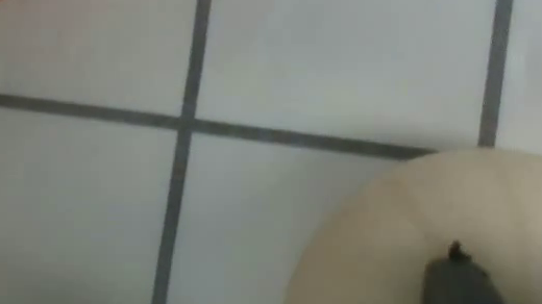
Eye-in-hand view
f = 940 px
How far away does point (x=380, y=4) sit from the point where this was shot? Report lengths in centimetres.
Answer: Its depth is about 15.6 centimeters.
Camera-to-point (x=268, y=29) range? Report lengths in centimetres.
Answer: Looks like 15.8 centimeters.
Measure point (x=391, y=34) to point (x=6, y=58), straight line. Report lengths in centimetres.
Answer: My estimate is 6.7 centimeters.
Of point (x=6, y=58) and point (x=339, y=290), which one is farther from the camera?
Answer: point (x=6, y=58)
